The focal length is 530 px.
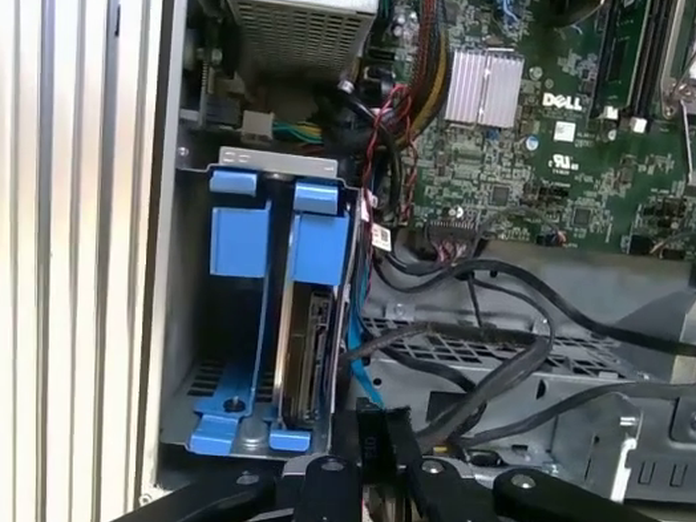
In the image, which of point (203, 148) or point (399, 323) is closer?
point (203, 148)

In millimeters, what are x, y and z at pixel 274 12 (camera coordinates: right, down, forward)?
(-27, -90, 190)

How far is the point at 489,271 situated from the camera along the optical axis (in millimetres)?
366

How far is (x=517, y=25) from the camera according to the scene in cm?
32.9

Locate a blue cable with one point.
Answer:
(353, 364)

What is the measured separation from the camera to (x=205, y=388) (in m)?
0.26

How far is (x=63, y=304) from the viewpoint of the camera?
1.095 ft

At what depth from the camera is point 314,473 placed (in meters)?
0.11

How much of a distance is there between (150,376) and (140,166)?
18.3cm

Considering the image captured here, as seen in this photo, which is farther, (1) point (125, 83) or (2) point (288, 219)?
(1) point (125, 83)

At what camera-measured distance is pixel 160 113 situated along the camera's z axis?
6.97 inches

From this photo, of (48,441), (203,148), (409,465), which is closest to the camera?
(409,465)

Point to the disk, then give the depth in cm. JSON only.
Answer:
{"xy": [304, 344], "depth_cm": 21.1}

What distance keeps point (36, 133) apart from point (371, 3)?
244 mm

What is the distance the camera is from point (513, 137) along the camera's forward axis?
1.116 ft

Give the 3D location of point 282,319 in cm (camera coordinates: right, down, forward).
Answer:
(-2.7, 2.4, 21.3)

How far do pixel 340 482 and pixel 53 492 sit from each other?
1.111ft

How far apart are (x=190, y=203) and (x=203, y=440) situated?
0.09 metres

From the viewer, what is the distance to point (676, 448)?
29.6 cm
